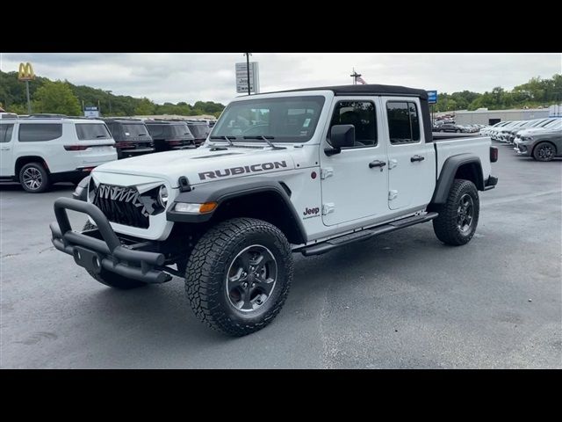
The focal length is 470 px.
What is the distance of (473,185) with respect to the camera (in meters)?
6.42

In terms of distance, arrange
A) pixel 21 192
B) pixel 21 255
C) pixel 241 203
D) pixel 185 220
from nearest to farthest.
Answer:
1. pixel 185 220
2. pixel 241 203
3. pixel 21 255
4. pixel 21 192

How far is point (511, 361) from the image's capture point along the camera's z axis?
3.35m

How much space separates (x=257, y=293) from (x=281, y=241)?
0.48 m

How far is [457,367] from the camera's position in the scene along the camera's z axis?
3.26 metres

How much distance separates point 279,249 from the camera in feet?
12.9

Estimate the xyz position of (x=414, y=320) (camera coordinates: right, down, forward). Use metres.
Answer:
(1.14, 0.94, 4.05)

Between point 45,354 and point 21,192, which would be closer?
point 45,354

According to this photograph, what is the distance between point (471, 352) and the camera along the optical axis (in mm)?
3480

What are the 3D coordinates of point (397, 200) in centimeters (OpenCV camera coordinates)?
(132, -11, 538)

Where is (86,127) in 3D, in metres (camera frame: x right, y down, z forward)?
(-4.92, -2.10, 11.97)

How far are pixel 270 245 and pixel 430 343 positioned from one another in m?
1.46

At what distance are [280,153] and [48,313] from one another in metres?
2.60

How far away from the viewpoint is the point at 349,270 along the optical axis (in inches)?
215

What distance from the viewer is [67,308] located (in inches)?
177

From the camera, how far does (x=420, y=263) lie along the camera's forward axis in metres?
5.67

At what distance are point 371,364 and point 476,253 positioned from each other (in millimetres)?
3322

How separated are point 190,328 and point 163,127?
14.9 meters

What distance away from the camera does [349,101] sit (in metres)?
4.82

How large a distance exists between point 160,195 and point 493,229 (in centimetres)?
557

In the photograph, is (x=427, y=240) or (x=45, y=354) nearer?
(x=45, y=354)

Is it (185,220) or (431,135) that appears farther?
(431,135)

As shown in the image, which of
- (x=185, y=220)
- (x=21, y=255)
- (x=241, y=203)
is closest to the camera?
(x=185, y=220)
